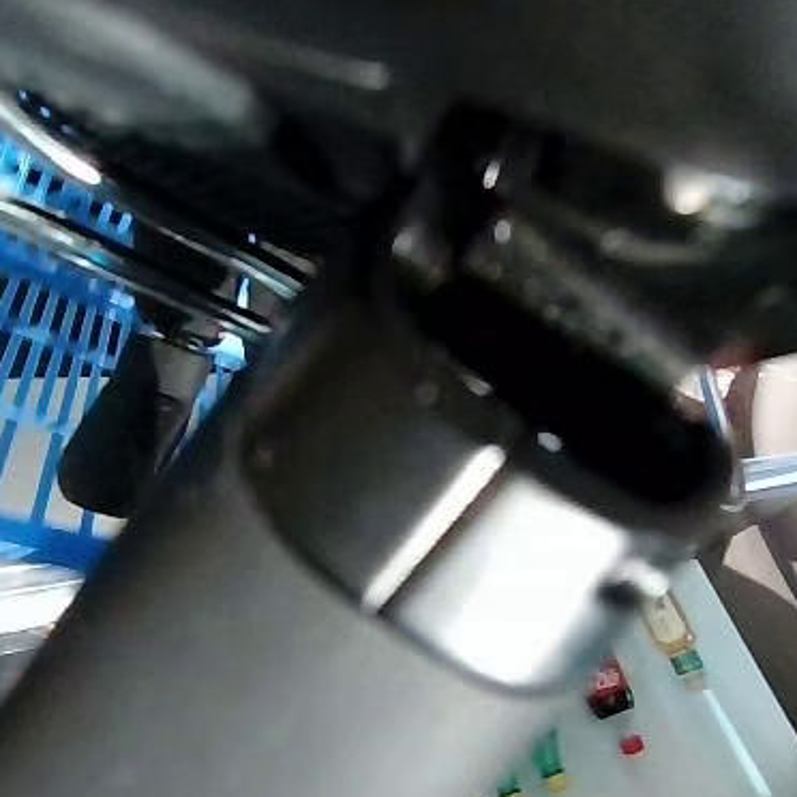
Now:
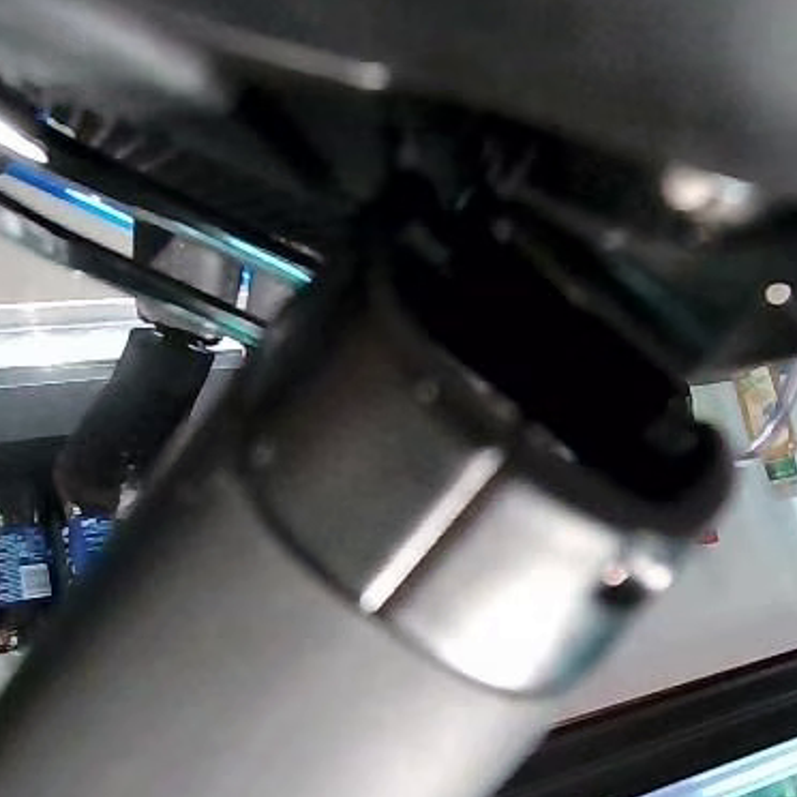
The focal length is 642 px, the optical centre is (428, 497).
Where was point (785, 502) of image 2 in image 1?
[698, 696]
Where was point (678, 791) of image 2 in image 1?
out of view
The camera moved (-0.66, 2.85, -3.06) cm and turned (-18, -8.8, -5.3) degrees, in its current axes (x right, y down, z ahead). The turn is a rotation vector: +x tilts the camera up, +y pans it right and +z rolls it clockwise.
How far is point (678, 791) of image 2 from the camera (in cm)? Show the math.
Match in image 1: out of view, so can't triangulate
Depth by eye ~ 49.0 cm
